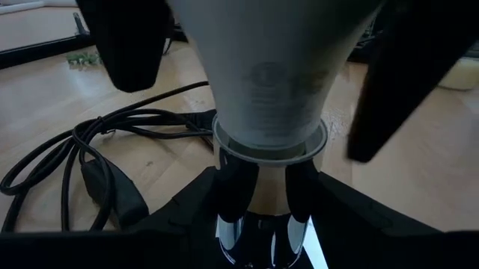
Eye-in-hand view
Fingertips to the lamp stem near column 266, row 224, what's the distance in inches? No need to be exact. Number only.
1

